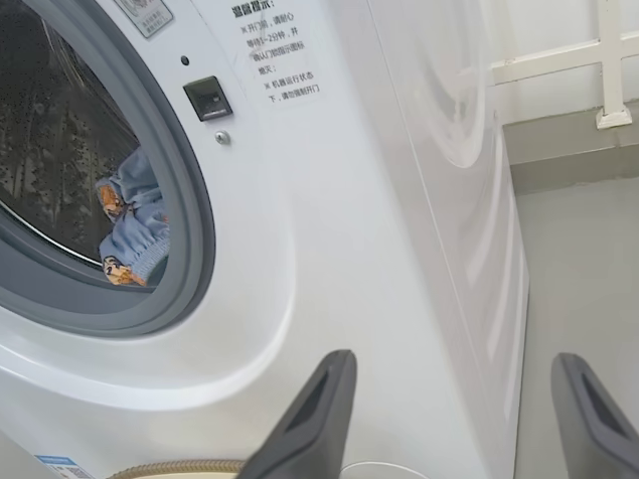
camera depth of the clothes	18.9 inches.
can see the white railing	Yep.
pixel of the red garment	Not in frame.
nearer to lens (the spot at (x=48, y=448) / the spot at (x=482, y=190))	The spot at (x=482, y=190).
